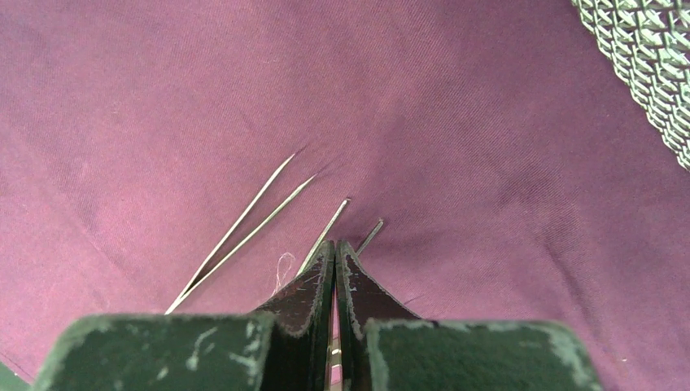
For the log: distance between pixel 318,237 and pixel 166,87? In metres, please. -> about 0.08 metres
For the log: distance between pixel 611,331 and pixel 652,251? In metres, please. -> about 0.04 metres
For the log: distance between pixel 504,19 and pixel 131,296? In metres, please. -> about 0.21 metres
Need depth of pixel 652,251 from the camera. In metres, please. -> about 0.14 metres
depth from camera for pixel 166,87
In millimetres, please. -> about 133 millimetres
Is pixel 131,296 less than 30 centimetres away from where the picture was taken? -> yes
